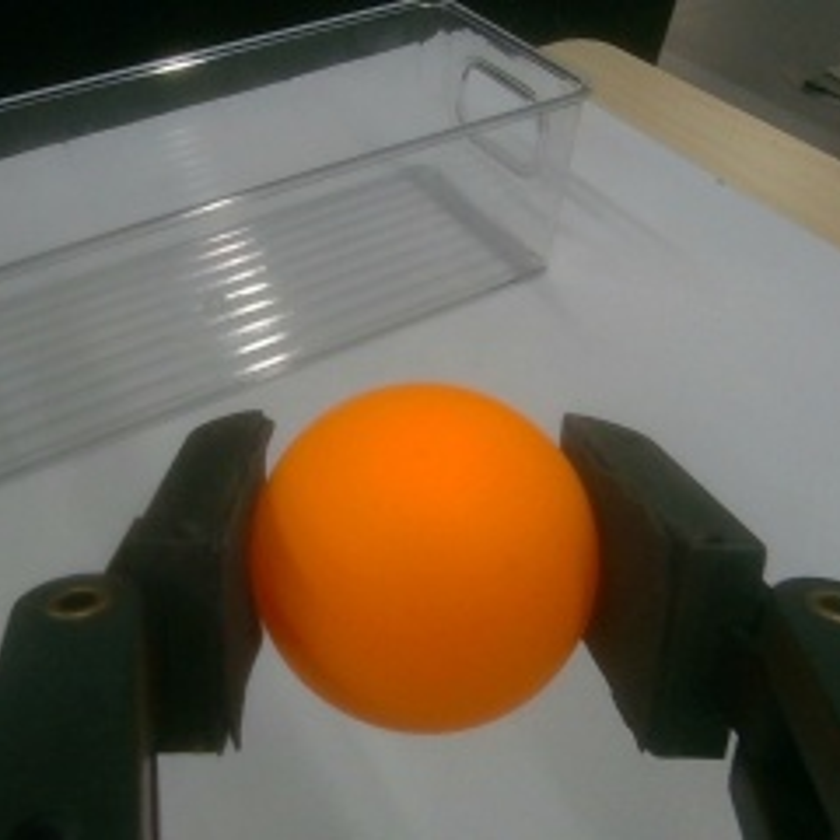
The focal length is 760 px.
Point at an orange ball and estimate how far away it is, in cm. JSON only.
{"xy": [421, 533], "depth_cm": 7.0}
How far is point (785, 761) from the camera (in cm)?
6.2
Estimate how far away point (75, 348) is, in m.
0.225
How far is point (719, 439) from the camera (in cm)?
24.3
